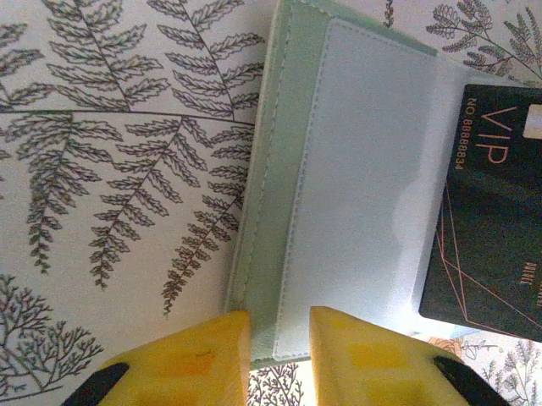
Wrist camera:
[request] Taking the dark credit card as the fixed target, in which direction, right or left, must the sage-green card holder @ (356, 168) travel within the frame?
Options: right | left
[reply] right
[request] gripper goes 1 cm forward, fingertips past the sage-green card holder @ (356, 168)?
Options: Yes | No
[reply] No
